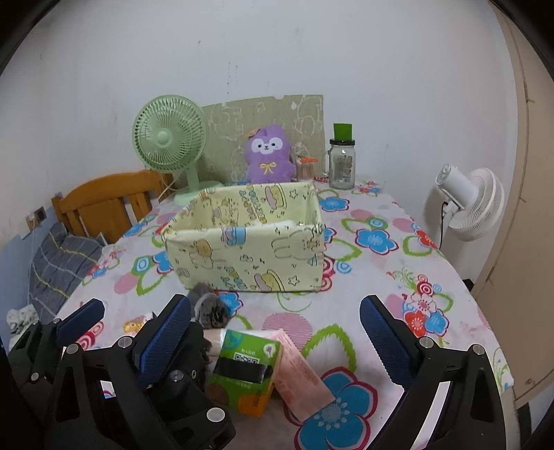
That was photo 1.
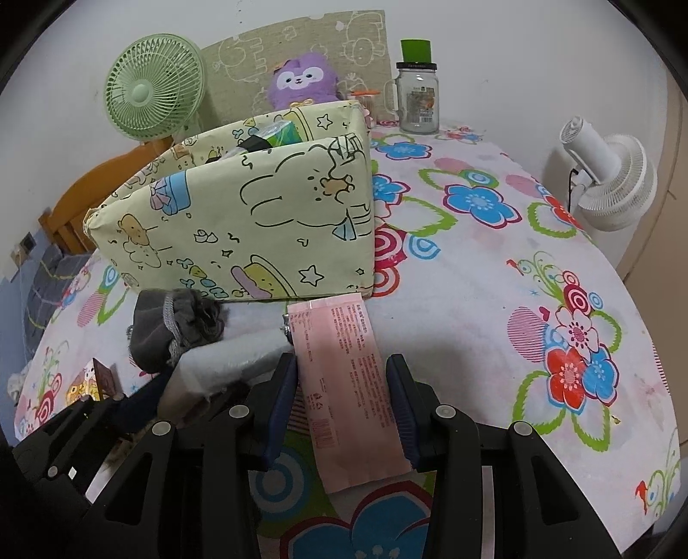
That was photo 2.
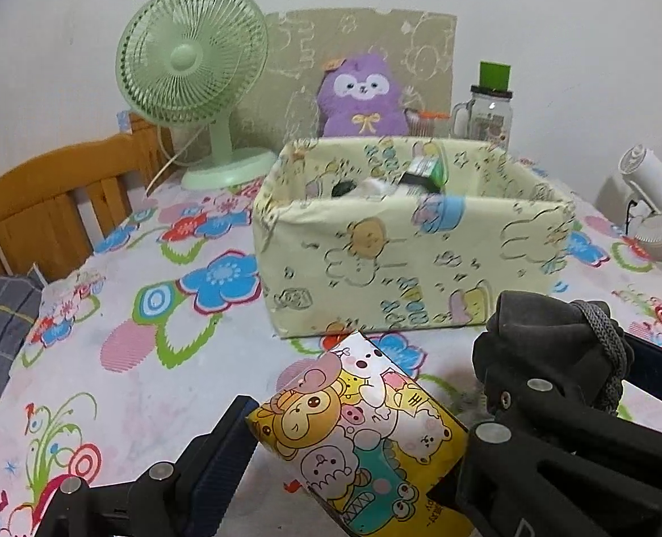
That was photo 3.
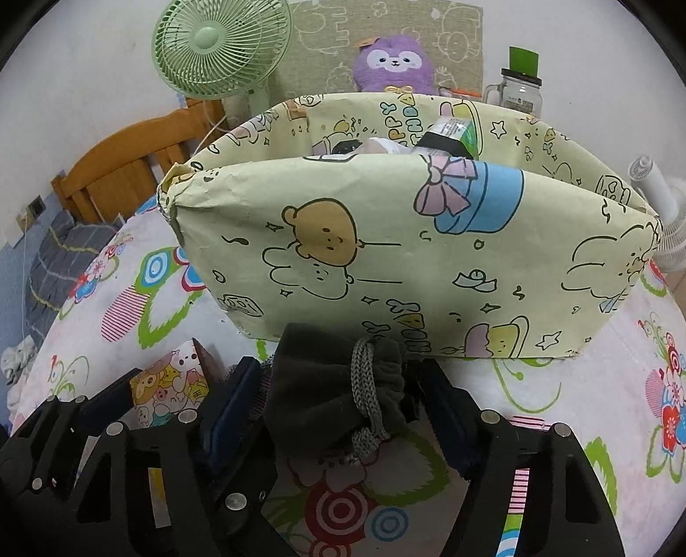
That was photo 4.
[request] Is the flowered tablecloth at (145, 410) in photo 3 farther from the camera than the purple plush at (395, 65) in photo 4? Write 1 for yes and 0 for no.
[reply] 0
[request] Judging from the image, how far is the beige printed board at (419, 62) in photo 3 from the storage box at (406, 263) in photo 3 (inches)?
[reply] 21.9
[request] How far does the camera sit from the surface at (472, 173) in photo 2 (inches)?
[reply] 10.8
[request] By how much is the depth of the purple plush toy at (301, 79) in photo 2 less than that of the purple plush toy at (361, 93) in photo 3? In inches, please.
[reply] 5.9
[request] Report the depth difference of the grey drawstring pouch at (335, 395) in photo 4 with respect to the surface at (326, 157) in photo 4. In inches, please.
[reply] 1.1
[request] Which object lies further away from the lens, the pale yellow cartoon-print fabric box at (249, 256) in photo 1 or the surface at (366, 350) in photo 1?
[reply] pale yellow cartoon-print fabric box at (249, 256) in photo 1
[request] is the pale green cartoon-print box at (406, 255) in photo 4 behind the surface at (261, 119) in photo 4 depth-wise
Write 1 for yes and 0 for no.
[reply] 0
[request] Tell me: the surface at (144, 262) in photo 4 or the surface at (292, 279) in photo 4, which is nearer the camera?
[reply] surface at (292, 279) in photo 4
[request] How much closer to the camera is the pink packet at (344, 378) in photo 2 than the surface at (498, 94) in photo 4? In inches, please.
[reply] 8.1
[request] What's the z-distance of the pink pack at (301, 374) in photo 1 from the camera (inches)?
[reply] 6.4
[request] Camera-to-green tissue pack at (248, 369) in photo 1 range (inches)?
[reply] 6.0
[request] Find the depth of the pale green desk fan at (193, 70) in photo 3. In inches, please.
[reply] 14.8
